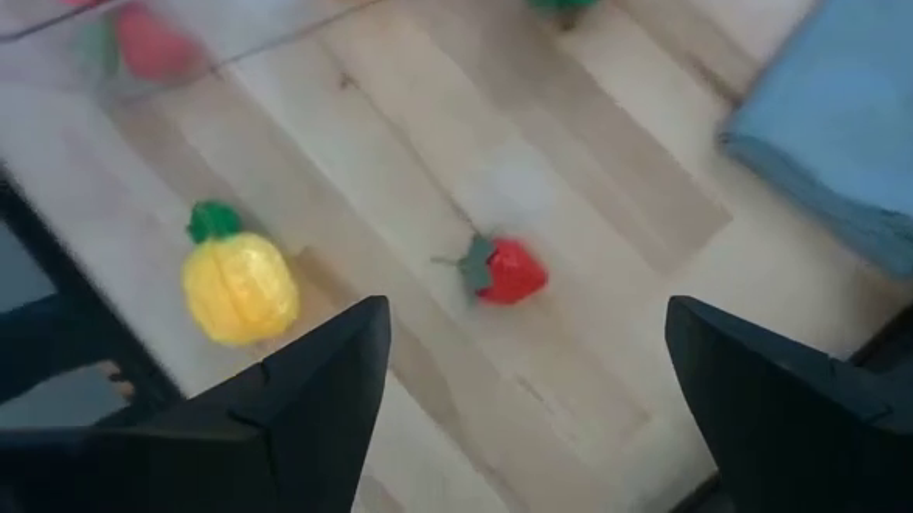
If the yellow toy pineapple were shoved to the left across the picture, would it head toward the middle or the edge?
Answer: the edge
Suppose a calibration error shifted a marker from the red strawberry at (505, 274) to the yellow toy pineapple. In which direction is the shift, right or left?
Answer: left
